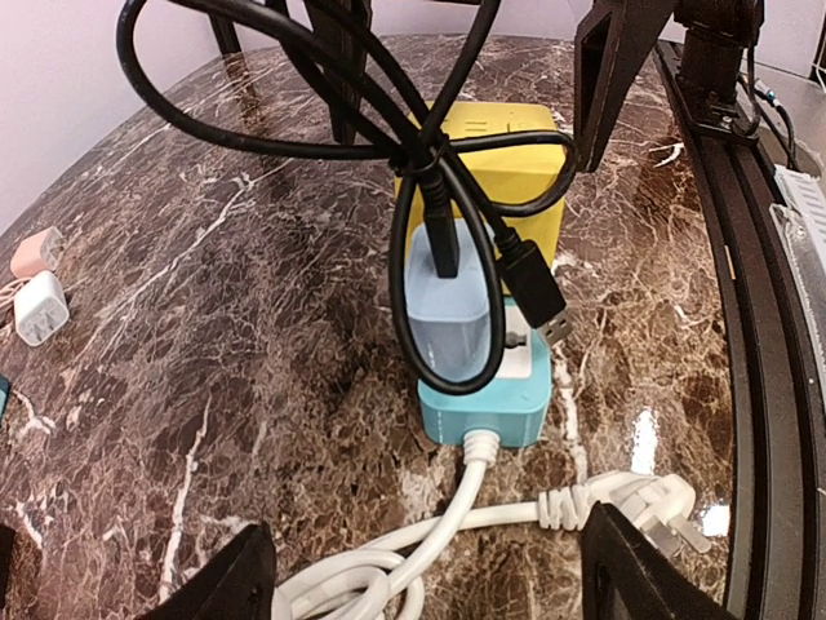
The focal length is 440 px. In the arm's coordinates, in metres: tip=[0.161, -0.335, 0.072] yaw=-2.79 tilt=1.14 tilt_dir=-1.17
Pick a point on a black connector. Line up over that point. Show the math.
Black connector: pixel (523, 270)
Going straight down, the gripper lands at: (429, 573)
Error right in the picture: about 0.036 m
Error up in the picture: about 0.076 m
Picture right, in the arm's axes = (cos(yaw), sin(yaw)) = (cos(-2.79), sin(-2.79)) = (-0.939, -0.344)
Picture up, in the arm's axes = (-sin(yaw), cos(yaw)) = (0.344, -0.939)
Move = error right * picture right + error up * picture up = 0.036 * (-0.939, -0.344) + 0.076 * (0.344, -0.939) = (-0.008, -0.084) m
New position = tip + move = (0.161, -0.335) + (-0.008, -0.084) = (0.153, -0.419) m
Length of the move = sqrt((-0.008)^2 + (-0.084)^2) = 0.084 m
Already lined up (within 0.02 m)? 0.084 >= 0.02, so no
